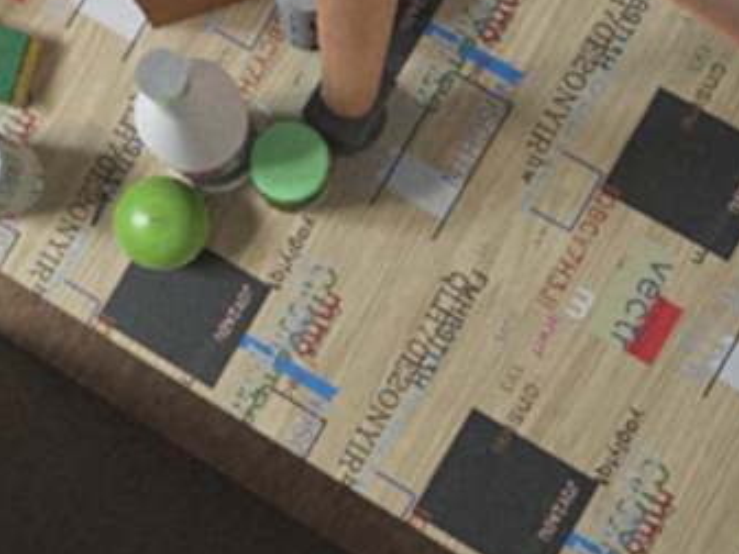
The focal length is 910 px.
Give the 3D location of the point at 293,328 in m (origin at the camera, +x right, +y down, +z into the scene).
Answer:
(-0.068, 0.045, 0.801)

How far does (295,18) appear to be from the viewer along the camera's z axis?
2.296 feet

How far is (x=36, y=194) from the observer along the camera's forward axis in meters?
0.77

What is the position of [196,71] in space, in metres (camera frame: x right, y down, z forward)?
(-0.111, -0.133, 0.574)

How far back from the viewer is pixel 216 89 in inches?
22.85

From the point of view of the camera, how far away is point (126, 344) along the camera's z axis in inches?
31.19

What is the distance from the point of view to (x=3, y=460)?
1.07 meters

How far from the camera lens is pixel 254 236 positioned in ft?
2.62

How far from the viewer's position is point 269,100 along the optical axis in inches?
31.49

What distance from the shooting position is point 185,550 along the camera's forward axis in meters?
1.17

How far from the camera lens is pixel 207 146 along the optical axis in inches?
23.44
